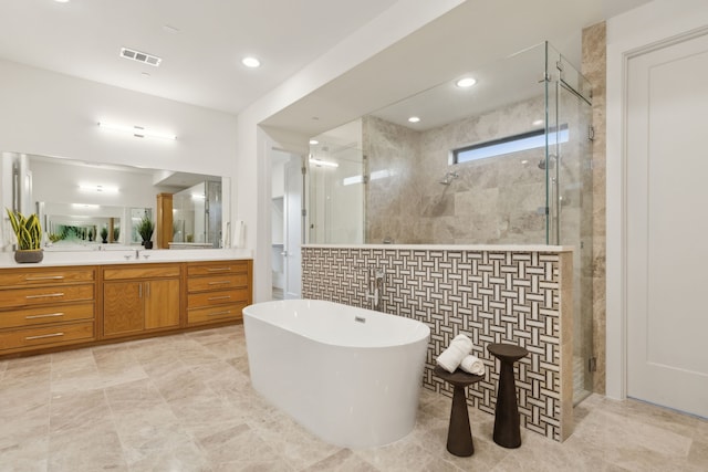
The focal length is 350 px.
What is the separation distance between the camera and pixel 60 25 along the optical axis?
2762mm

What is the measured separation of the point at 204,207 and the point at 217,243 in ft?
1.61

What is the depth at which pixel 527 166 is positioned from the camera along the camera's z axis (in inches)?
137

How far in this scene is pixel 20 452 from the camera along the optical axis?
1.68m

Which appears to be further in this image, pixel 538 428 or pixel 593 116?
pixel 593 116

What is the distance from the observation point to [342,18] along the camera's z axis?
2.73 meters

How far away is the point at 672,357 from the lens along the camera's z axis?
2.16 meters

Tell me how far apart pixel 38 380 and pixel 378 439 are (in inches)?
102

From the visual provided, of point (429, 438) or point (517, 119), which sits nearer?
point (429, 438)

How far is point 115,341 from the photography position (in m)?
3.51

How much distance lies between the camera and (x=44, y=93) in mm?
3455

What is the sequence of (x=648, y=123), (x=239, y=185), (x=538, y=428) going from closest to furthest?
(x=538, y=428), (x=648, y=123), (x=239, y=185)

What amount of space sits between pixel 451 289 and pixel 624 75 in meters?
1.82

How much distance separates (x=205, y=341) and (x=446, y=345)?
2.55 meters

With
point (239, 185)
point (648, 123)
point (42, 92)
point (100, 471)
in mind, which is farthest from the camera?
point (239, 185)

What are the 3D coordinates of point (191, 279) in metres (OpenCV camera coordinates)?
(-1.82, 0.49, 3.92)

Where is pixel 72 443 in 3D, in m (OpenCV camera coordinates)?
(-1.42, 1.05, 1.76)

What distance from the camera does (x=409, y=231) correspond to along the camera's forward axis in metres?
4.14

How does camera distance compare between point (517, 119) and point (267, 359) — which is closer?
point (267, 359)

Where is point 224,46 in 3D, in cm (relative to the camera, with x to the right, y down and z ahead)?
(-116, -169, 312)

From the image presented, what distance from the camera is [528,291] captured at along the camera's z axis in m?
1.91

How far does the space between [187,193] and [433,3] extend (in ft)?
11.3

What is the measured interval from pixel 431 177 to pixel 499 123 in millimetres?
961
